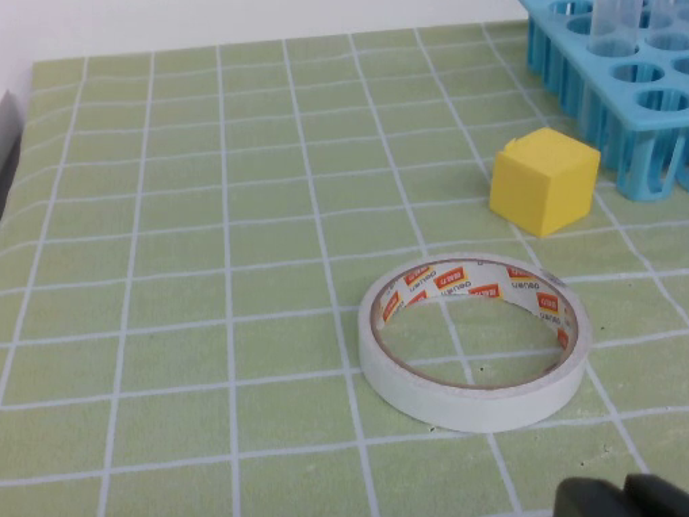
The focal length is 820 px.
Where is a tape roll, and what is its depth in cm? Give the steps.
Location: (467, 408)
Edge pixels: (359, 343), (590, 343)
Apparent size = 590 - 359 = 231 px
Real size ≈ 9.1 cm
Distance from the camera = focal length · real size / apparent size = 820 · 9.1 / 231 = 32.3 cm
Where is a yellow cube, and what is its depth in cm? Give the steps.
Location: (546, 171)
Edge pixels: (496, 159), (590, 204)
Apparent size = √((590 - 496)² + (204 - 159)²) = 104 px
Real size ≈ 5.3 cm
Distance from the camera = focal length · real size / apparent size = 820 · 5.3 / 104 = 41.8 cm
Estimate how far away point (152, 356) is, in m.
0.36
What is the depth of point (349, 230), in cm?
43.3
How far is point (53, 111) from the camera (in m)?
0.57
